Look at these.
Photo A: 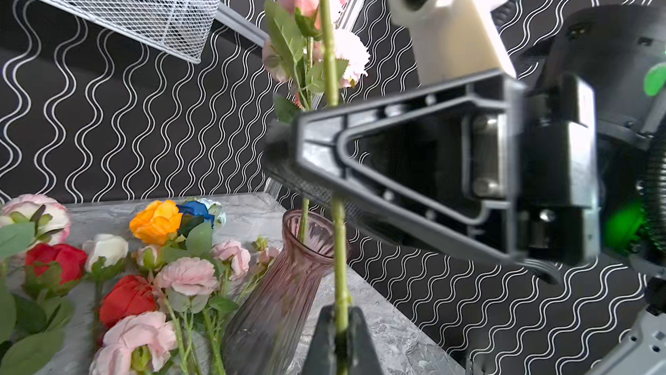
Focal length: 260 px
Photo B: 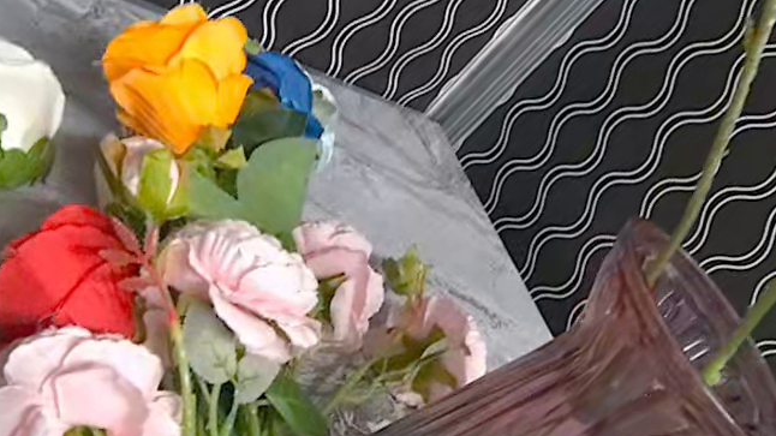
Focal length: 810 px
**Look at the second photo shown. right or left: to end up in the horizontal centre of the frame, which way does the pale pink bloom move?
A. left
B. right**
B

